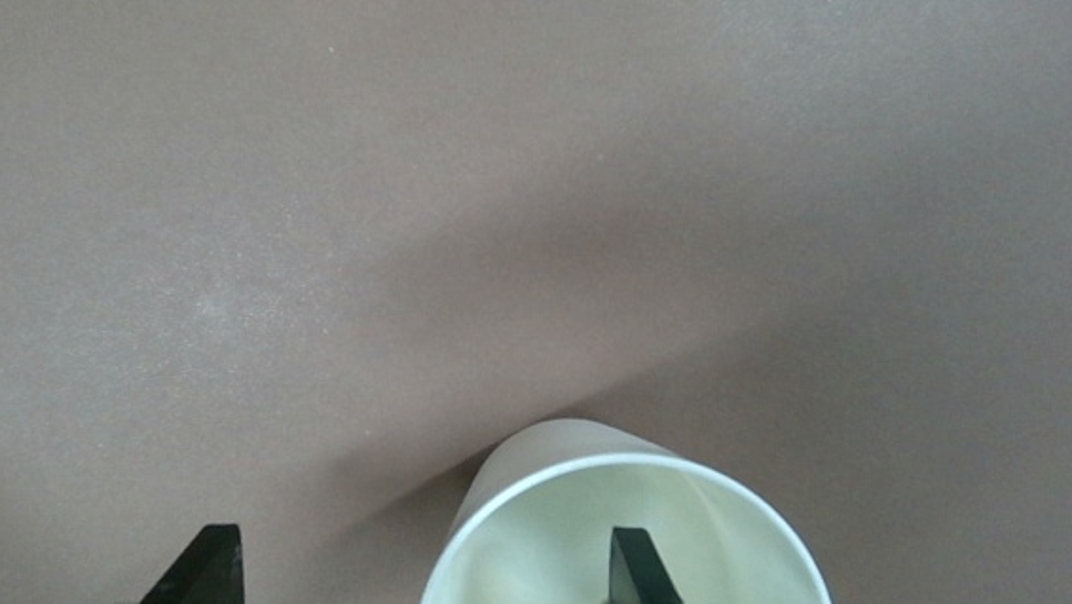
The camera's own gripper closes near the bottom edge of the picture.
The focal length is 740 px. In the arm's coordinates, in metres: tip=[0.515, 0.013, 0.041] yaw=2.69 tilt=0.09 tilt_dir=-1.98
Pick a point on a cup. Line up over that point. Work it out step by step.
Cup: at (558, 597)
Where the gripper would land: (424, 577)
Gap right in the picture: about 0.035 m
Gap up in the picture: about -0.023 m
Picture right, in the arm's axes = (cos(yaw), sin(yaw)) = (cos(2.69), sin(2.69)) = (-0.900, 0.436)
Picture up, in the arm's axes = (-sin(yaw), cos(yaw)) = (-0.436, -0.900)
Move = gap right * picture right + gap up * picture up = 0.035 * (-0.900, 0.436) + (-0.023) * (-0.436, -0.900) = (-0.021, 0.036) m
Target = tip + move = (0.515, 0.013) + (-0.021, 0.036) = (0.494, 0.049) m
Length of the move = sqrt((-0.021)^2 + 0.036^2) = 0.042 m
Already lined up (within 0.02 m)? 0.042 >= 0.02, so no
